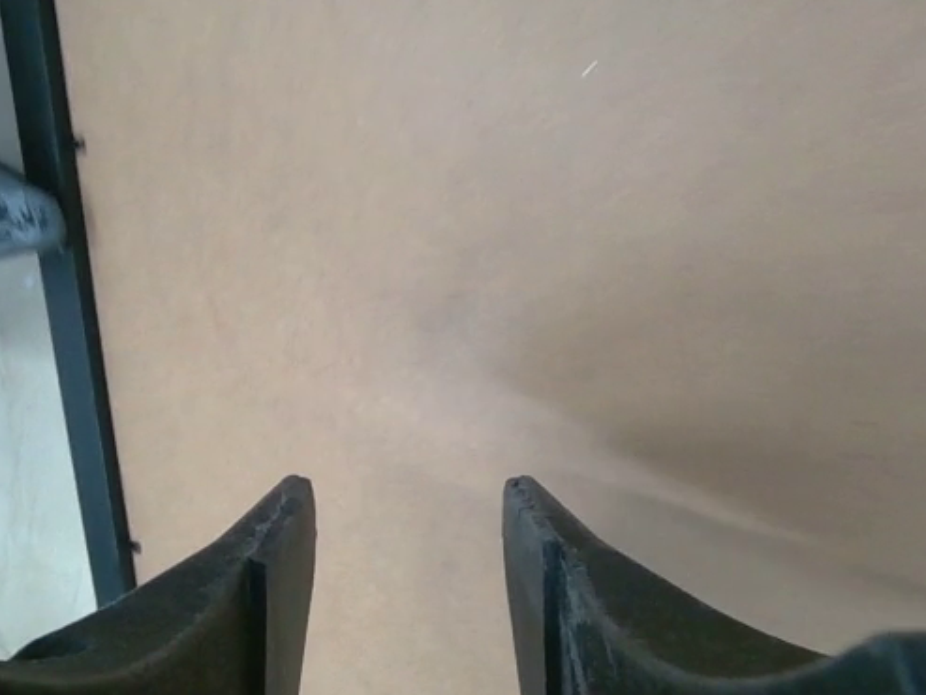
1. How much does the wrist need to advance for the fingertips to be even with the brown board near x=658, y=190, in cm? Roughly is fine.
Approximately 4 centimeters.
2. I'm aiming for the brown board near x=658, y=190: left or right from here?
Right!
